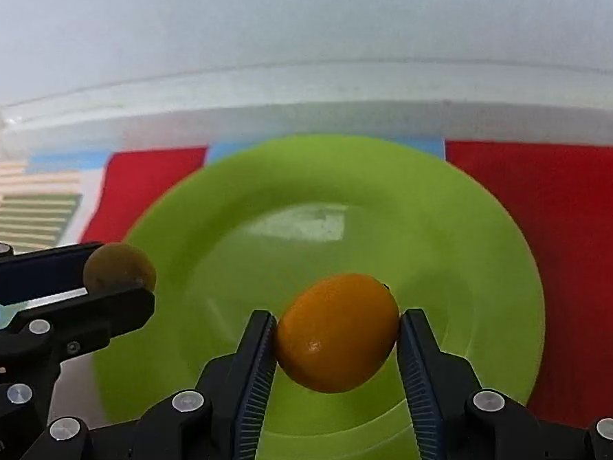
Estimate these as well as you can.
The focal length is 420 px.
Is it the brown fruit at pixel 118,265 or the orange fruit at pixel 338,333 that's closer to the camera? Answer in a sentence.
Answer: Between the brown fruit at pixel 118,265 and the orange fruit at pixel 338,333, the one more in the foreground is the orange fruit.
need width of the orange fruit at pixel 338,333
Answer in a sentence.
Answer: In reality, the orange fruit at pixel 338,333 is 1.4 inches wide.
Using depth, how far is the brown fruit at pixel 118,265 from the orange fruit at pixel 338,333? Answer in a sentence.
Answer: The direct distance between the brown fruit at pixel 118,265 and the orange fruit at pixel 338,333 works out to 3.6 inches.
